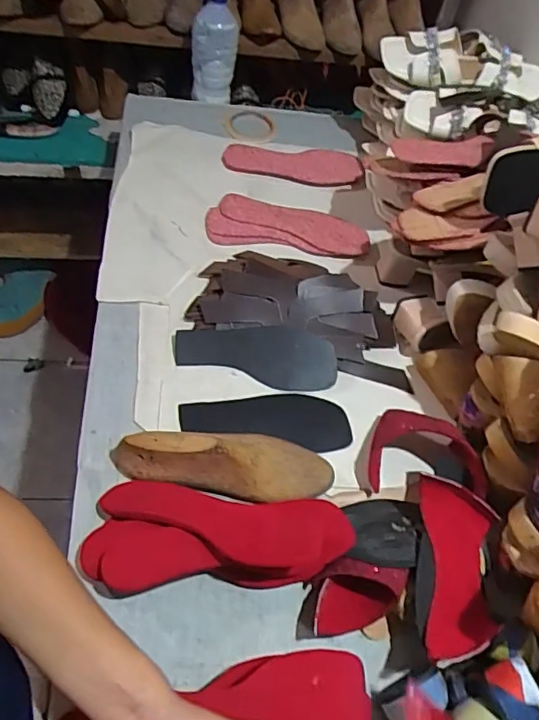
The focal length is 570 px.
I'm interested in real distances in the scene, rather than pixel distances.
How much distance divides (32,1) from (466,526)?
1.217m

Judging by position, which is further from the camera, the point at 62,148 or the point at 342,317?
the point at 62,148

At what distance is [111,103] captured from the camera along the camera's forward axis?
130.4cm

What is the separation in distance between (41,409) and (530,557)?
131.6 cm

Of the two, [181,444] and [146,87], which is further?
[146,87]

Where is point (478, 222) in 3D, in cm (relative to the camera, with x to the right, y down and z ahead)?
(26.1, -17.1, 70.7)

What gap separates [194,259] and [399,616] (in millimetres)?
549

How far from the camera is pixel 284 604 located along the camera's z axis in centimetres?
58.8

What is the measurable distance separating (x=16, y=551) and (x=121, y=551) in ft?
0.562

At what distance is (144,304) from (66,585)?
1.442 feet

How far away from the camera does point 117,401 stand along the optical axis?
0.699 meters

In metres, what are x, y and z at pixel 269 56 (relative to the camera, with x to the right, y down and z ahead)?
(-0.001, -0.656, 1.227)

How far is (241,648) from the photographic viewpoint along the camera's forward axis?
1.853ft

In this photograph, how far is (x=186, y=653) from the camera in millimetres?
555

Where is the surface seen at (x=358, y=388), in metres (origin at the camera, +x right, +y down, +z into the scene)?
(0.120, 0.038, 0.763)

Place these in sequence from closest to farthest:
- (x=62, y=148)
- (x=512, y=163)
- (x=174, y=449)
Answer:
(x=174, y=449)
(x=512, y=163)
(x=62, y=148)

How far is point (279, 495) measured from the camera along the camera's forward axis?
62.8cm

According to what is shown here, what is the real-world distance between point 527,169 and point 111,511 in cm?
60.3

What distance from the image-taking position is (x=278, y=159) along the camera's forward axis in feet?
3.303

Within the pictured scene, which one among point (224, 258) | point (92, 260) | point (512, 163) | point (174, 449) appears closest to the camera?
point (174, 449)

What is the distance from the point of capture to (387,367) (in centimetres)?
78.7

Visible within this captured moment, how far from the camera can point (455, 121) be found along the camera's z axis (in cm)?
83.7

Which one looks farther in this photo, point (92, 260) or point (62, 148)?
point (92, 260)
